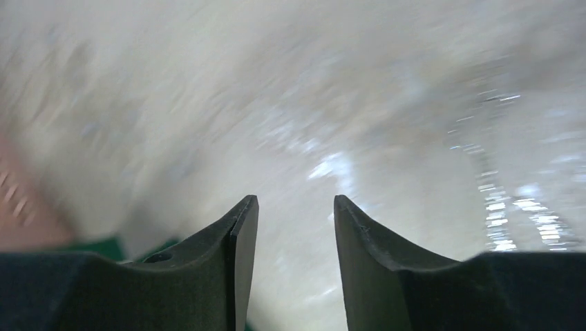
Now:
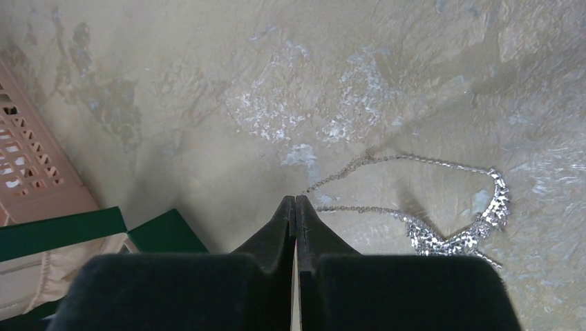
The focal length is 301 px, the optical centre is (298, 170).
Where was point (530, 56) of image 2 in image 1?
[565, 54]
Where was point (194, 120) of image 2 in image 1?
[211, 136]
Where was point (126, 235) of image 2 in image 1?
hidden
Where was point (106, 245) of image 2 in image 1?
hidden
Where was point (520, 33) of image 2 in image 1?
[554, 35]
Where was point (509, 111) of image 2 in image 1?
[549, 106]
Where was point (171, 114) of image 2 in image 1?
[183, 132]
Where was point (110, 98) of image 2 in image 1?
[108, 119]
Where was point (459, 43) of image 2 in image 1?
[497, 46]
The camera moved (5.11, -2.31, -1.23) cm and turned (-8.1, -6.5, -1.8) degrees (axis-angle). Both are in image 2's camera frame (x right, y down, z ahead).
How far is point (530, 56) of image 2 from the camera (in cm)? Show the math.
In image 1: (565, 54)
Lens distortion: small
Corrected for the turn = (565, 54) rotated by (8.1, 6.5, 1.8) degrees = (662, -6)
Parallax in x = 662 - 530 = 132 px
Pixels from centre = 662 - 298 = 364 px
Depth = (focal length × move right - pixels from centre × move ahead) / parallax = (301 × 5.11 - 364 × (-1.23)) / 132 = (1538.11 - (-447.72)) / 132 = 1985.83 / 132 = 15.0 cm
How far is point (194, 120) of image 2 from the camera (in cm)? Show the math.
In image 1: (211, 136)
Lens distortion: small
Corrected for the turn = (211, 136) rotated by (8.1, 6.5, 1.8) degrees = (247, 91)
Parallax in x = 247 - 194 = 53 px
Pixels from centre = 247 - 298 = -51 px
Depth = (focal length × move right - pixels from centre × move ahead) / parallax = (301 × 5.11 - (-51) × (-1.23)) / 53 = (1538.11 - 62.73) / 53 = 1475.38 / 53 = 27.8 cm
